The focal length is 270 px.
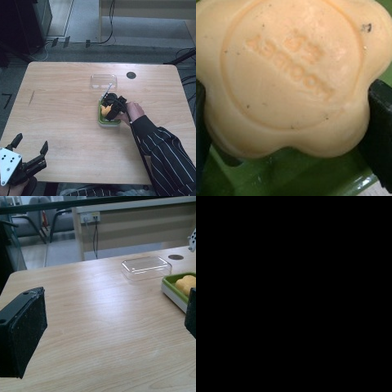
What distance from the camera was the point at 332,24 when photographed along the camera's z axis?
6.7 cm

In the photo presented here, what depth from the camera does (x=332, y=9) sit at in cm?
6.7

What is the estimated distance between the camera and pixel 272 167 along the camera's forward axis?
11.3 cm

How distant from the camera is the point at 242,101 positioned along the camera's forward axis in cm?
6.8

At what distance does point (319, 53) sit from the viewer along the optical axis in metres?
0.066

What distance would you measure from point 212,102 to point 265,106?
0.051 ft

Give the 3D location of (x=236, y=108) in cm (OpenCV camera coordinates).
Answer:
(-1.5, 0.3, 6.8)

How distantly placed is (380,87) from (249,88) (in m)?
0.043

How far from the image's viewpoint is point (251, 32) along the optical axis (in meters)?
0.063

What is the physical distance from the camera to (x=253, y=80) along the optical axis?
0.066 m

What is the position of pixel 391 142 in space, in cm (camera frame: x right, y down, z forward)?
(2.6, 1.2, 7.5)

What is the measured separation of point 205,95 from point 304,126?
3.0cm

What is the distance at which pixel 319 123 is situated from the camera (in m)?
0.069

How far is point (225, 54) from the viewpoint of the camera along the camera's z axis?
0.212ft

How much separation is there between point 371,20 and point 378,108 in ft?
0.082

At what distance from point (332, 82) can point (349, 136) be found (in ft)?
0.054

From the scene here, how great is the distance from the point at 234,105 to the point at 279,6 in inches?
1.08

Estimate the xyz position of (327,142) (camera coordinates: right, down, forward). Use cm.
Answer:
(0.9, 1.2, 7.2)
